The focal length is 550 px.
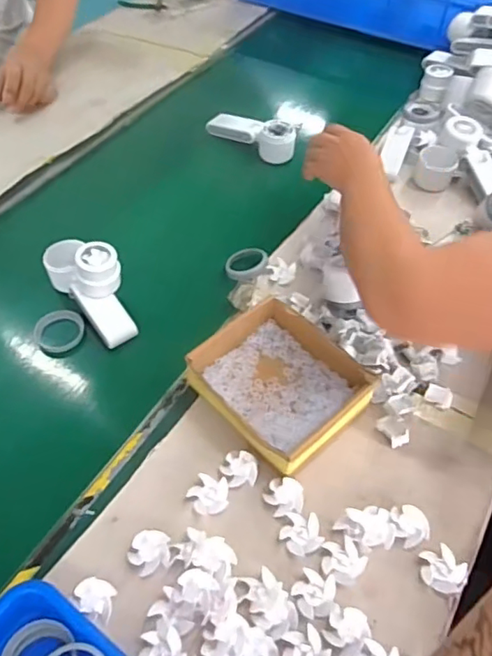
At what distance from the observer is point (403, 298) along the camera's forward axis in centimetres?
52.8

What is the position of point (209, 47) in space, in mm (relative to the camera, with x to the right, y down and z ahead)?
(-81, -627, 1214)

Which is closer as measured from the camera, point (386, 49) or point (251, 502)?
point (251, 502)

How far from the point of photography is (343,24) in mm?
1331

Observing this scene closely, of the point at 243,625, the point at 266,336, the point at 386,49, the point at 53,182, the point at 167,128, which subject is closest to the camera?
the point at 243,625

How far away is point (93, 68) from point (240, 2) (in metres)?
0.50

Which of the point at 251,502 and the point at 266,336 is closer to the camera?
the point at 251,502

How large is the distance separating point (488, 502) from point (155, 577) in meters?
0.34

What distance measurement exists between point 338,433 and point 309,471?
5.6 centimetres

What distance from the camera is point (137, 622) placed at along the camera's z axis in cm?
50.0

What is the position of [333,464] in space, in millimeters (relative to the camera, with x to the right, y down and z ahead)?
(93, 143, 593)

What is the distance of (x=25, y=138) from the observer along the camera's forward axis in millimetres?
963

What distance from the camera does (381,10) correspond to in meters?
1.27

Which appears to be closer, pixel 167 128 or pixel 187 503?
pixel 187 503

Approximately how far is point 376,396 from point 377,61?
3.233 feet

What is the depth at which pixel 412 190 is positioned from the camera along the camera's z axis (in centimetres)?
91.6

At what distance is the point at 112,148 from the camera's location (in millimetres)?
964

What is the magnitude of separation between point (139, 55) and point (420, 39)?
2.098 feet

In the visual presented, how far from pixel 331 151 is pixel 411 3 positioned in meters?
0.73

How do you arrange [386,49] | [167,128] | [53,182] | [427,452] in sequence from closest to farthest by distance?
[427,452] → [53,182] → [167,128] → [386,49]

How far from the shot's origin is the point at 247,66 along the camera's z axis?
3.953ft

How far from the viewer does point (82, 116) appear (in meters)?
1.02

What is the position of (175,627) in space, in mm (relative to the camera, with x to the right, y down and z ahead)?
(-61, 258, 488)
